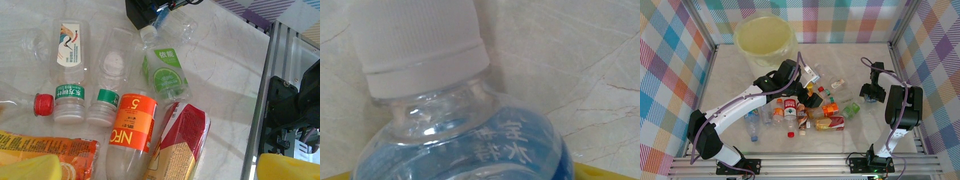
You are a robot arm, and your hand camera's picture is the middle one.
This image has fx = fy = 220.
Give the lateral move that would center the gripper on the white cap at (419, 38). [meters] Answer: Roughly 0.019 meters to the left for the white cap at (419, 38).
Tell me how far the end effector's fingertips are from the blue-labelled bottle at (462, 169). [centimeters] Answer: 2.8 centimeters in a straight line.
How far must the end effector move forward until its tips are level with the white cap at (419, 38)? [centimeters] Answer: I'd say 0.6 centimeters.
